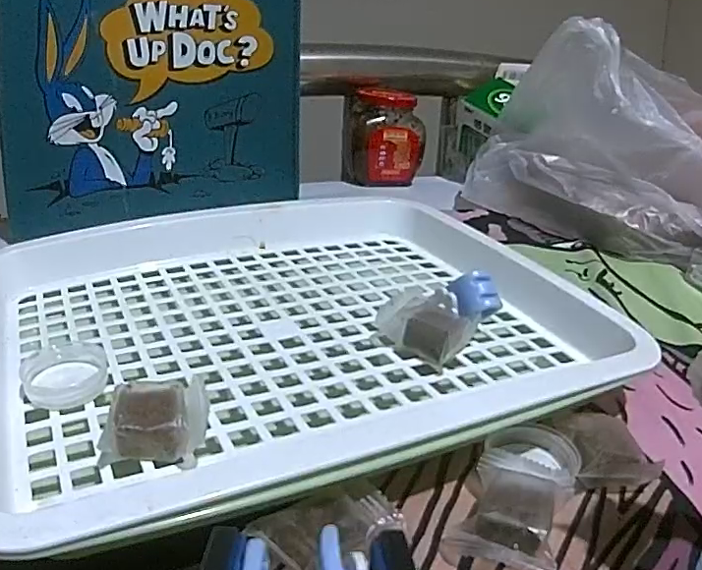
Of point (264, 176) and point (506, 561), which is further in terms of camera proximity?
point (264, 176)

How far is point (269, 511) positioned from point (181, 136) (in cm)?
39.0

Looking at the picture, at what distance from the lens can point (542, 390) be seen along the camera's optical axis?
0.746 feet

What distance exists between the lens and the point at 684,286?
1.481 ft

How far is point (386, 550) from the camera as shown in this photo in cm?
10.6

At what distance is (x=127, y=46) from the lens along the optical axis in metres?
0.452

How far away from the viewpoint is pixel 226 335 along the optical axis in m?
0.303

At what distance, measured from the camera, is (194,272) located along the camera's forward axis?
0.370 meters

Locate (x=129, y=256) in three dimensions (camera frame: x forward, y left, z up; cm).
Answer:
(37.3, 14.2, 2.1)

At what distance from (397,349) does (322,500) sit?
0.390ft

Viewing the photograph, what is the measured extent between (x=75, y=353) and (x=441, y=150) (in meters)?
0.561

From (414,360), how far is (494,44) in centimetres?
197.1

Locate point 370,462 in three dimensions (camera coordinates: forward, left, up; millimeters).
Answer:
(189, -7, -57)

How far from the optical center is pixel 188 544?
0.189 meters

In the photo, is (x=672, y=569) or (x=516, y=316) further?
(x=516, y=316)

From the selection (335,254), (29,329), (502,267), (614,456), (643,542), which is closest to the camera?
(643,542)

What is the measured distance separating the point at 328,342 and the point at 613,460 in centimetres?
14.8

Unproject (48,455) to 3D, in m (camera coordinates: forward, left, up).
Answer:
(0.206, 0.117, -0.063)

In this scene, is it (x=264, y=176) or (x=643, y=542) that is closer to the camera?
(x=643, y=542)

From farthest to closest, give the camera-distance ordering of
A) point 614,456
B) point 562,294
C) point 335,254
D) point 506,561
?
point 335,254, point 562,294, point 614,456, point 506,561

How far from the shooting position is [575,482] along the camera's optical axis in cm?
22.9

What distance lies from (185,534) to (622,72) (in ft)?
1.595

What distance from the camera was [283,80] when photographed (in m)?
0.514
